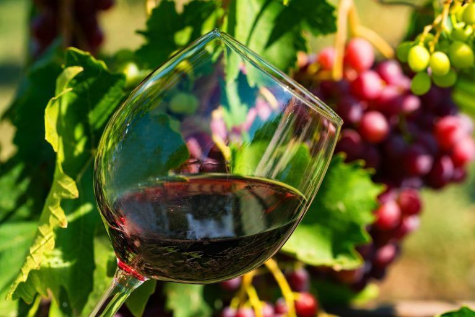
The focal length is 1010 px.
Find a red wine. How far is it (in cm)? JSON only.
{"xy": [201, 226], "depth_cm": 42.5}
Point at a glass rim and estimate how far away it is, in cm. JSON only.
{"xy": [281, 76], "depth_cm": 43.1}
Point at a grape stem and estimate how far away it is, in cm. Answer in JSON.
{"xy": [242, 290], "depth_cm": 56.6}
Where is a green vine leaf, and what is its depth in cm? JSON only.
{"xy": [336, 218], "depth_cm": 55.1}
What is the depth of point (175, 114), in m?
0.44
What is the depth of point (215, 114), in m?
0.45
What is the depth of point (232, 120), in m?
0.44
